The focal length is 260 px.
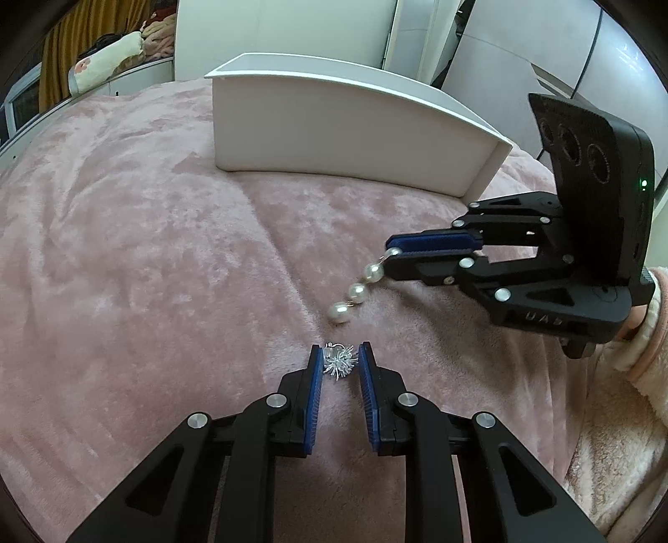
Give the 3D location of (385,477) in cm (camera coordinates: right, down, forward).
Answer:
(2.4, 9.2, 9.8)

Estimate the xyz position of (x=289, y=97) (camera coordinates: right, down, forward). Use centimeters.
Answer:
(-3.5, -14.4, 15.1)

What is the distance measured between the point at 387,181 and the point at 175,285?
0.22m

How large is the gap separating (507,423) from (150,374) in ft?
0.69

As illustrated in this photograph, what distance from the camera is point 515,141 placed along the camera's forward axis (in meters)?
1.16

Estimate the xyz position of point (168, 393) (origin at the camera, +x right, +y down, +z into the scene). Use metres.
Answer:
(-0.073, 0.046, 0.087)

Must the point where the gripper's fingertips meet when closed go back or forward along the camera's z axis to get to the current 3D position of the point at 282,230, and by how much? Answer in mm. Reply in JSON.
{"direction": "forward", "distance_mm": 41}

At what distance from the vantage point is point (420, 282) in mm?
173

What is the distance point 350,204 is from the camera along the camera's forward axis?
20.2 centimetres

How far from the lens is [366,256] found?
173mm

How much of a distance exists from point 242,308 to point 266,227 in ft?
0.23

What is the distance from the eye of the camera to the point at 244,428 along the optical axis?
0.06 metres

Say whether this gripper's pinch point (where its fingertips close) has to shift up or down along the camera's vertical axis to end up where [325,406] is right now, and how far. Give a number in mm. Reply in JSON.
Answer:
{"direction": "down", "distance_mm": 21}

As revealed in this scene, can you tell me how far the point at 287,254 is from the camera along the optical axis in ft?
0.53

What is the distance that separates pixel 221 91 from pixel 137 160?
0.11 m

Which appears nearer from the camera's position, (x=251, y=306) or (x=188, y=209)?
(x=251, y=306)

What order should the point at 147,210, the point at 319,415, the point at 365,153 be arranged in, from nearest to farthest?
1. the point at 319,415
2. the point at 147,210
3. the point at 365,153

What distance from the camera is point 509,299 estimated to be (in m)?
0.09

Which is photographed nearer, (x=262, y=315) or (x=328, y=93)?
(x=262, y=315)

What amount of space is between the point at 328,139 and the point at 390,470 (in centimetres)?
23.9

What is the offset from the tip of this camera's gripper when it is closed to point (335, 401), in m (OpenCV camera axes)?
(0.000, 0.020, -0.015)

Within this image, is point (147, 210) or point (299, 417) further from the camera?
point (147, 210)

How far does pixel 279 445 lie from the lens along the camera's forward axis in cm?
6.5

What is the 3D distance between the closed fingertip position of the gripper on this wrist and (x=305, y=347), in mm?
17

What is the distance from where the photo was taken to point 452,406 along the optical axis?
0.422 ft

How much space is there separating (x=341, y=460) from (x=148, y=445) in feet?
0.29

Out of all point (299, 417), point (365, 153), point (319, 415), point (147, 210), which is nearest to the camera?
point (299, 417)
